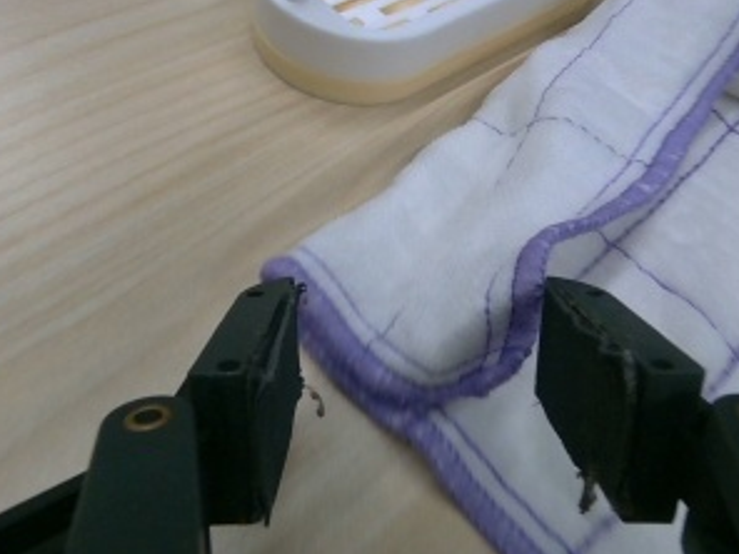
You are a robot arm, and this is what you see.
**Camera distance of point 6,21 (meters)?**
0.173

**From this vantage point, how far off is point 280,63 (meters)?**
0.173

**How far away does point 176,48 sit from the point where this was shot (meters)?**
0.179

**Compute the norm of the vector from point 103,103 to point 717,457. (in meters)**
0.172

**How much distance separates the camera from point 268,101 (meters)?**
0.172

**How far is point 717,457 from me, looking through this camera (meters)?**
0.062

**Now find how far point 280,63 is from point 268,101. (in meters)**
0.013

**At what distance from the camera does point 103,103 appear (meters)?**
0.162

